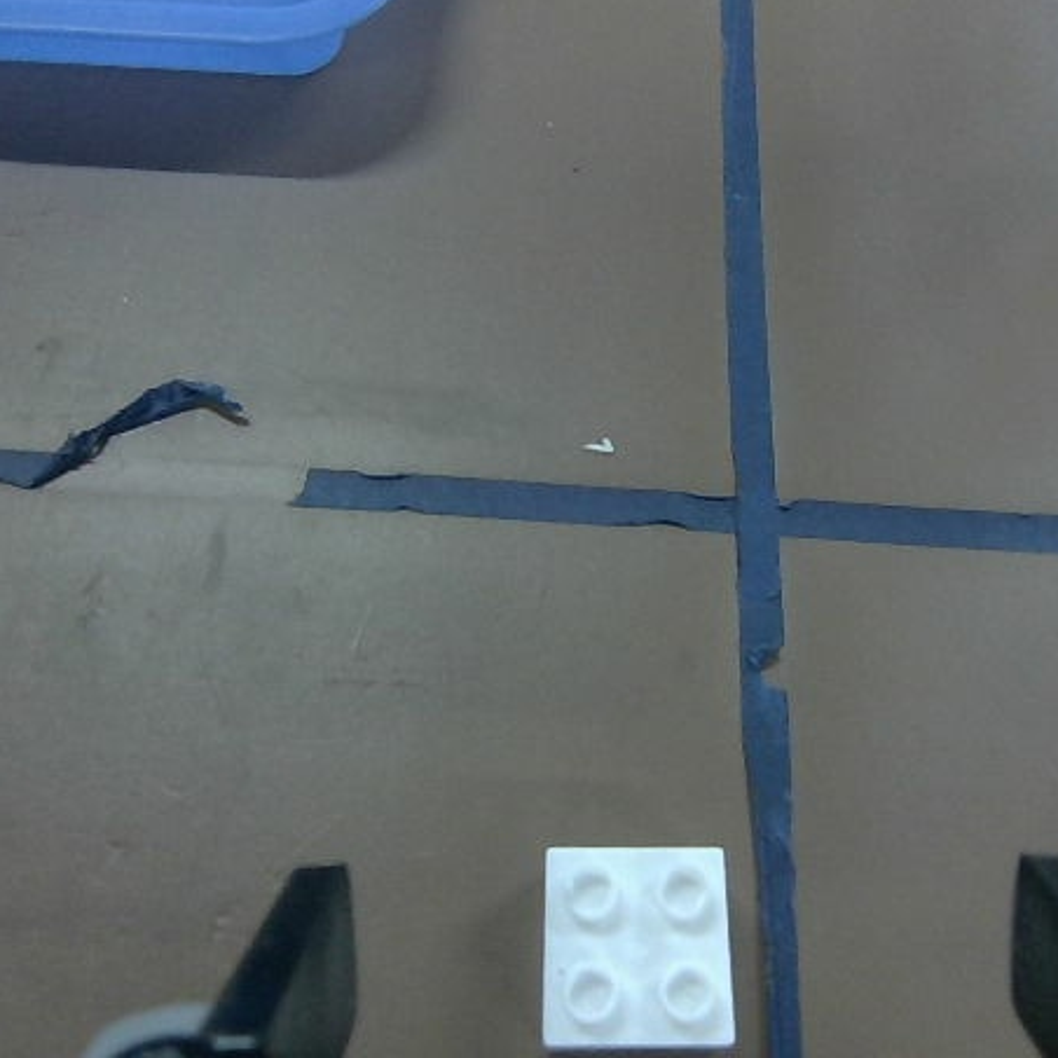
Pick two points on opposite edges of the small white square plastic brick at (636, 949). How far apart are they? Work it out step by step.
Real size ≈ 3.1 cm
Opposite edges: (546, 949), (729, 949)
Size in pixels = 729 − 546 = 183 px
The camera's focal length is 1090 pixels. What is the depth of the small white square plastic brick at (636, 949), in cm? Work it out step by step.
Depth = focal length × real size / size in pixels = 1090 × 3.1 / 183 = 18.5 cm
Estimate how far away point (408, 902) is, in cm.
20.6
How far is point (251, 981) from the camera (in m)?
0.12
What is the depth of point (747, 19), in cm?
33.6
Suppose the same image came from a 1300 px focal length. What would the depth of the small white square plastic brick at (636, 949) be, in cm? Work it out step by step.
Depth = focal length × real size / size in pixels = 1300 × 3.1 / 183 = 22.0 cm
